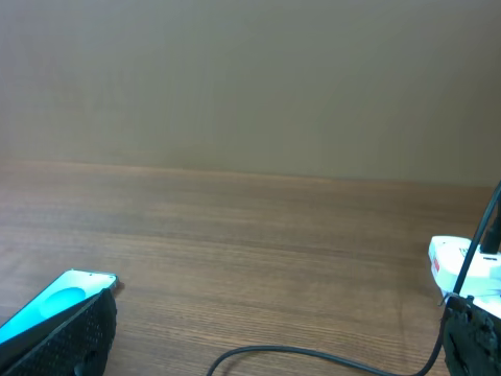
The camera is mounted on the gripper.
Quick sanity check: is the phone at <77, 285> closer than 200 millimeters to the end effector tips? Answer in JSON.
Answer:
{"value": false}
